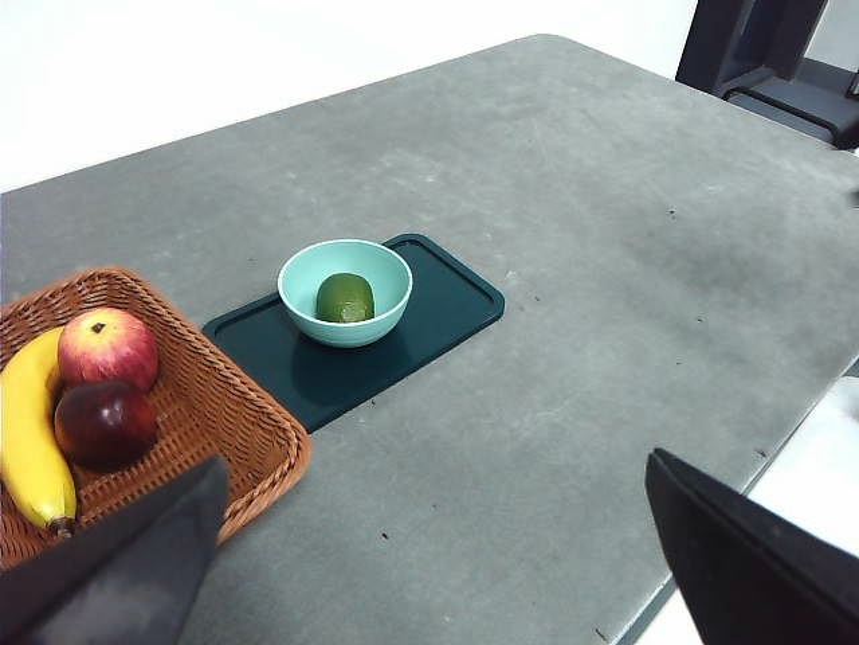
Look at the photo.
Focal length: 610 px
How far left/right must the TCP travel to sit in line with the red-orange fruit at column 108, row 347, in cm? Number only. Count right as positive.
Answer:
-24.8
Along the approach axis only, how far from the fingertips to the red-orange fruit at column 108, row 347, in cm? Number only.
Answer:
31.6
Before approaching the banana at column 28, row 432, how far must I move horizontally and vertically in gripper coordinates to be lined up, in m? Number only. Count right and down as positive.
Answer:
[-0.288, 0.150]
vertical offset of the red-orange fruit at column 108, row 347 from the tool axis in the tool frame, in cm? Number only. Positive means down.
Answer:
10.6
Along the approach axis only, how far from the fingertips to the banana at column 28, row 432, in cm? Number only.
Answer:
27.0
